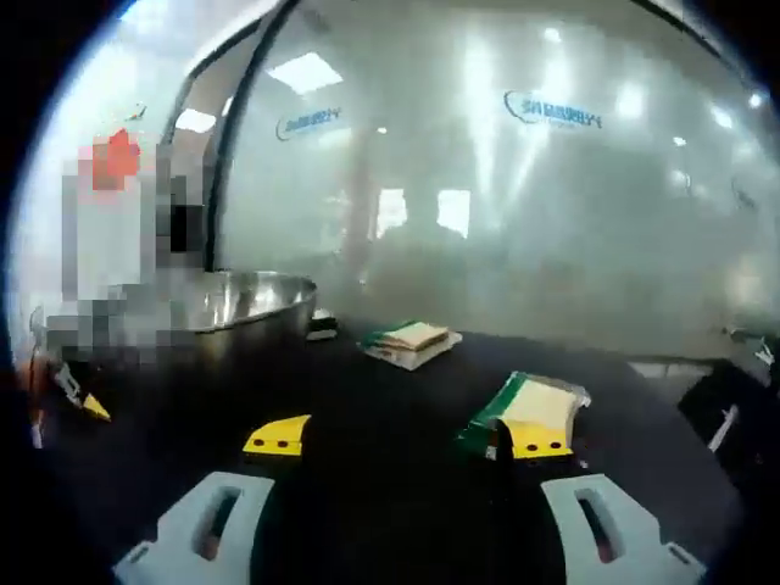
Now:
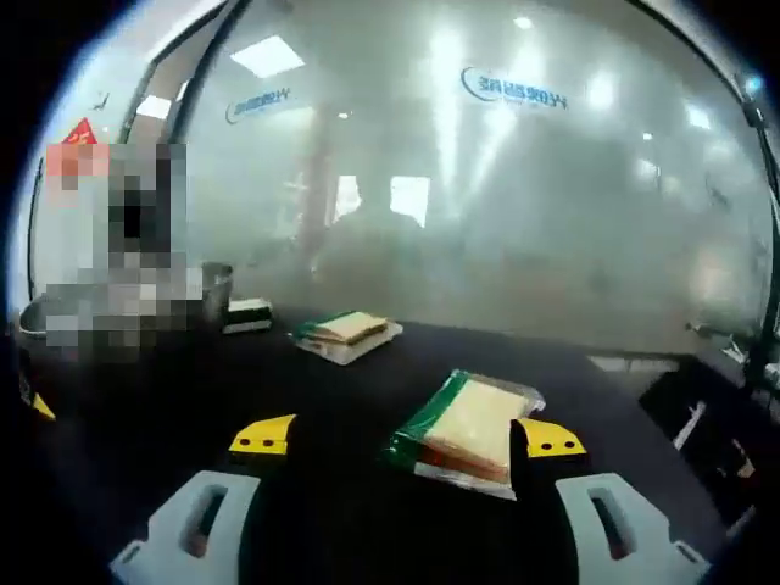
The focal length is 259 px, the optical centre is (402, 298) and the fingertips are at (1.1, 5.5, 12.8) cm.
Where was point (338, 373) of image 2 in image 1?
[405, 379]
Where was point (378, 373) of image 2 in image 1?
[440, 380]
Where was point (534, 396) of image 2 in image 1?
[581, 393]
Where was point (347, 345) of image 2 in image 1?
[415, 352]
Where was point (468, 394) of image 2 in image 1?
[527, 391]
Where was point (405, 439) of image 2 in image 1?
[478, 427]
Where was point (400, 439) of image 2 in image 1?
[473, 430]
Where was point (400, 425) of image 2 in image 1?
[466, 422]
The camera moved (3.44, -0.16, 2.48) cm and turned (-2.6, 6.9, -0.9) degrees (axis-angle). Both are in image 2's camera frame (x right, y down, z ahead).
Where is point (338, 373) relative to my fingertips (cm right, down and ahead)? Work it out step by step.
Match in image 1: (405, 379)
Lens distortion: too large to triangulate
Estimated depth: about 29.2 cm
Right of the camera: about -7.6 cm
Down from the camera: about 8.9 cm
Offset = (right, down, depth) - fingertips = (-7.6, 8.9, 29.2) - (1.1, 5.5, 12.8) = (-8.7, 3.4, 16.4) cm
Would the fingertips close on that exact spot? no
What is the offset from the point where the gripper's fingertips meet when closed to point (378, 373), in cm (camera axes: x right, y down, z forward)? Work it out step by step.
Match in image 1: (440, 380)
Lens distortion: too large to triangulate
Estimated depth: about 30.3 cm
Right of the camera: about -2.9 cm
Down from the camera: about 9.1 cm
Offset = (right, down, depth) - fingertips = (-2.9, 9.1, 30.3) - (1.1, 5.5, 12.8) = (-4.0, 3.6, 17.5) cm
Would the fingertips close on that exact spot? no
